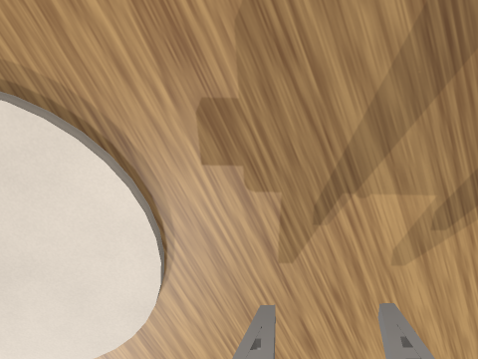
The distance between the camera and the coaster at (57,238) comes out to 14.0 cm.
To center on the coaster, the arm must translate left.
To line the gripper up with point (201,136), it needs to move 3.4 cm left.
